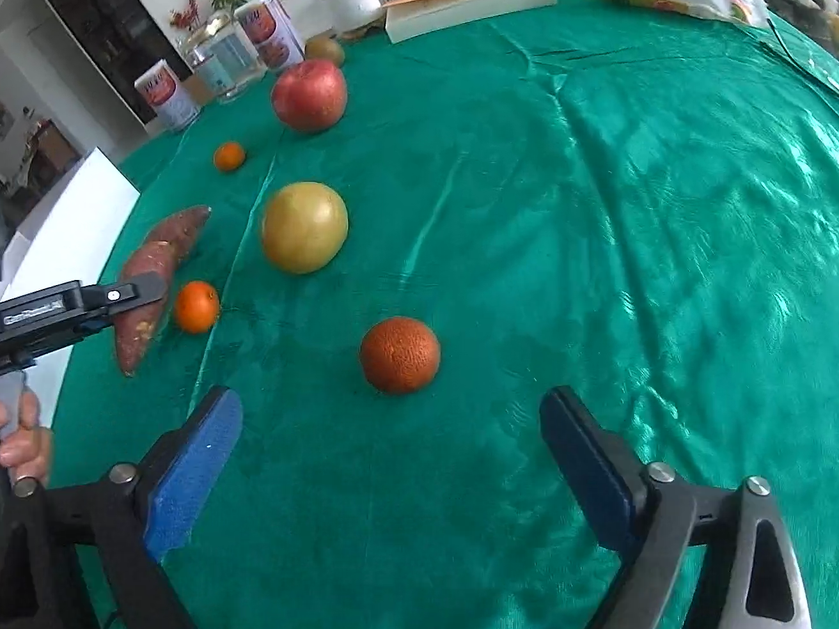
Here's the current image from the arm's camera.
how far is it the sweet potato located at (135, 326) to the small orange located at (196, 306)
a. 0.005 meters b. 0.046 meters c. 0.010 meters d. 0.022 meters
b.
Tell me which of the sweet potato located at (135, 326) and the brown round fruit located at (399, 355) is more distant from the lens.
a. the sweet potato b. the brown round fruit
a.
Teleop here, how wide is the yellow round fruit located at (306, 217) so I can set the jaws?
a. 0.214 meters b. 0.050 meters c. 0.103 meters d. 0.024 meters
b.
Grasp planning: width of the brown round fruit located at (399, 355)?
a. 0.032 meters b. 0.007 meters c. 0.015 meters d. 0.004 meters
a.
